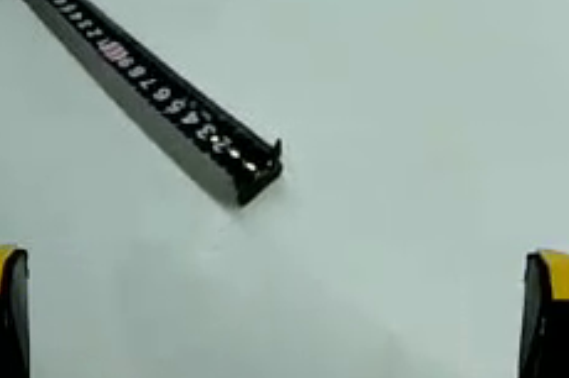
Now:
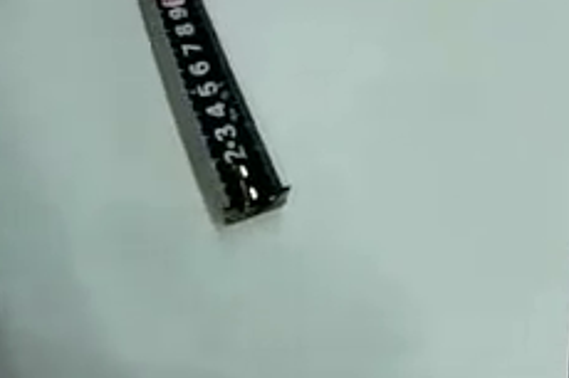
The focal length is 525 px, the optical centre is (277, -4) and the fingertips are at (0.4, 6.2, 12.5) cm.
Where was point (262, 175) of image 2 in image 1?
[253, 149]
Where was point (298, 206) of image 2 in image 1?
[294, 167]
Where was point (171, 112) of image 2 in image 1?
[150, 139]
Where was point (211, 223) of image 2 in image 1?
[221, 208]
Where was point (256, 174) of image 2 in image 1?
[247, 151]
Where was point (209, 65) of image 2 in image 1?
[169, 89]
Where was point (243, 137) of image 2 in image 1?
[223, 128]
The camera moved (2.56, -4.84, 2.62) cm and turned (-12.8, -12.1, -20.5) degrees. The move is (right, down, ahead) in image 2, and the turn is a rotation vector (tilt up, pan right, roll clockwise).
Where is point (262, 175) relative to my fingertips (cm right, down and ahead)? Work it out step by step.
Match in image 1: (253, 149)
Lens distortion: small
Corrected for the turn = (253, 149) rotated by (12.8, 12.1, 20.5) degrees = (331, 32)
Shift in y = 32 - 175 = -143 px
Pixels from centre = 32 - (-4) = 36 px
Depth = (focal length * move down - pixels from centre * move ahead) / shift = (525 * (-4.84) - 36 * 2.62) / (-143) = (-2541 - 94.32) / (-143) = -2635.32 / (-143) = 18.4 cm
Right of the camera ~ -0.6 cm
Down from the camera ~ 6.5 cm
From the fingertips = (right, down, depth) - fingertips = (-0.6, 6.5, 18.4) - (0.4, 6.2, 12.5) = (-1.0, 0.3, 5.9) cm
Is that point where the fingertips would close? no
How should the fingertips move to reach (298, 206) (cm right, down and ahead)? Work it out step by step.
Match in image 1: (294, 167)
Lens distortion: significant, but it mostly cancels in the depth
Corrected for the turn = (294, 167) rotated by (12.8, 12.1, 20.5) degrees = (362, 63)
Shift in y = 63 - 206 = -143 px
Pixels from centre = 63 - (-4) = 67 px
Depth = (focal length * move down - pixels from centre * move ahead) / shift = (525 * (-4.84) - 67 * 2.62) / (-143) = (-2541 - 175.54) / (-143) = -2716.54 / (-143) = 19.0 cm
Right of the camera ~ 0.8 cm
Down from the camera ~ 8.0 cm
From the fingertips = (right, down, depth) - fingertips = (0.8, 8.0, 19.0) - (0.4, 6.2, 12.5) = (0.4, 1.8, 6.5) cm
Is that point where the fingertips would close? no
